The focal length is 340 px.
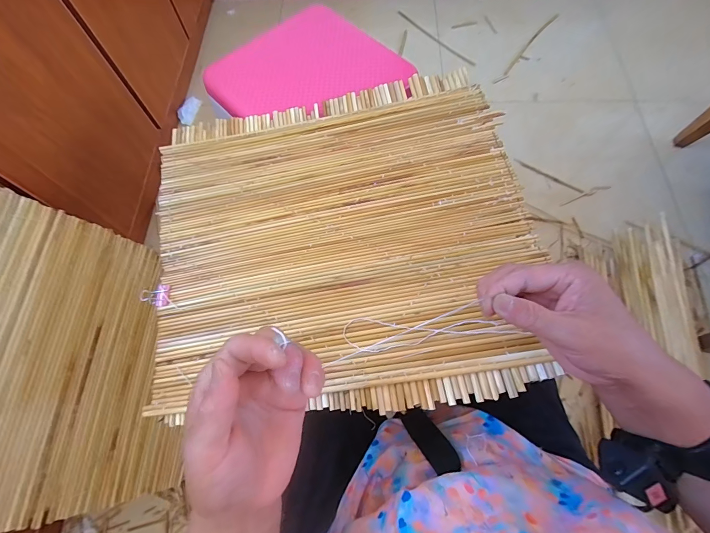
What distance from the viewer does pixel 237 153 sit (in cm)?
45.2

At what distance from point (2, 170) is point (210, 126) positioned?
1.211ft

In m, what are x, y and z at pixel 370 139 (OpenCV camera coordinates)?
(0.020, -0.165, 0.438)

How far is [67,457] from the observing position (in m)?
0.511

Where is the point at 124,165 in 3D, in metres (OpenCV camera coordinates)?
(-0.536, -0.234, 0.772)

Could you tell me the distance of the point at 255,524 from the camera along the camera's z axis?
0.220 m

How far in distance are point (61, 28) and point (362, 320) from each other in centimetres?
80.2

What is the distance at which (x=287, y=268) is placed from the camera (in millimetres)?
389

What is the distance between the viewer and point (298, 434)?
0.796ft

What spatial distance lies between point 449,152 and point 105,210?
735 mm

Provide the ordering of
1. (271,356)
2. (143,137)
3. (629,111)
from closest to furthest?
(271,356) → (143,137) → (629,111)

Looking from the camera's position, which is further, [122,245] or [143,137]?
[143,137]

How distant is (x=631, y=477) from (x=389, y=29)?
137.1cm

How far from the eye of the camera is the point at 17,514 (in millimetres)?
450

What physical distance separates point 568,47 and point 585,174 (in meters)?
0.427

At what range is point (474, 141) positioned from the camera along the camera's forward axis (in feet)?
1.368

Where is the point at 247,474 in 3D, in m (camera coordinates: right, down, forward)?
(-0.066, 0.126, 0.203)

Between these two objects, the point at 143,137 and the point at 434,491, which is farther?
the point at 143,137

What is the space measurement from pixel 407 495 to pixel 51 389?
558 mm

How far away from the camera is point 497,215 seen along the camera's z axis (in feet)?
1.248

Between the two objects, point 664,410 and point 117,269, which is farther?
point 117,269

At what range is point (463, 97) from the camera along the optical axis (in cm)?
44.1

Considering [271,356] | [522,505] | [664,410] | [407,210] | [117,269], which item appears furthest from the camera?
[117,269]
